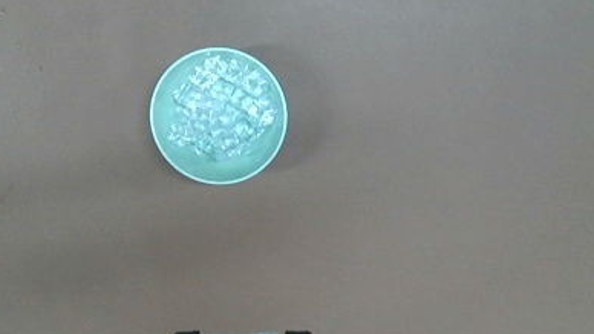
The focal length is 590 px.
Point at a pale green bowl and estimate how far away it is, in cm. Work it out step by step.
Position in the image: (155, 118)
Endpoints: (149, 116), (288, 116)
Apparent span = 288 - 149 = 139 px
Real span ≈ 13.6 cm
Distance from the camera = focal length · real span / apparent span = 590 · 13.6 / 139 = 57.7 cm
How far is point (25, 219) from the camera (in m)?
0.651
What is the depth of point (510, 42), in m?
0.606
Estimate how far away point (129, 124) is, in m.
0.630
